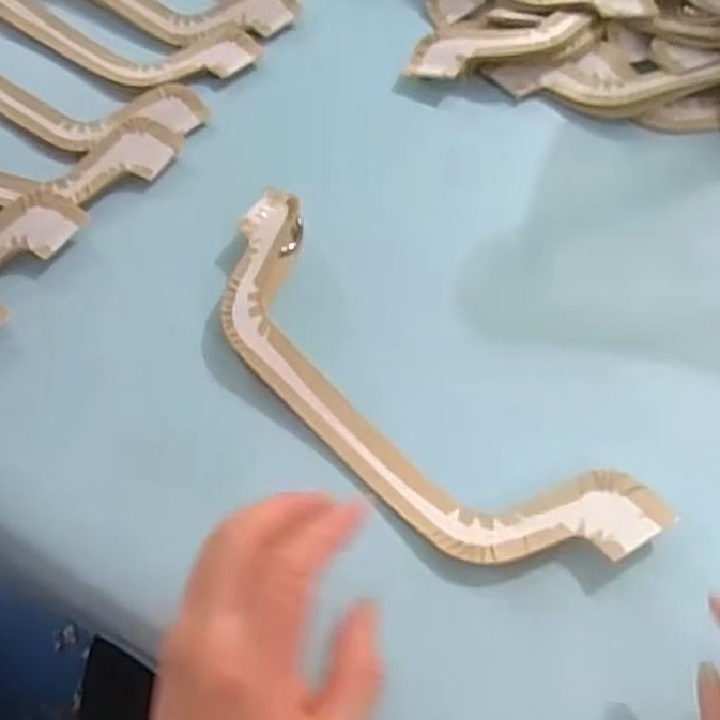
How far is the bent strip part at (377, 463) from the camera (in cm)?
37.8
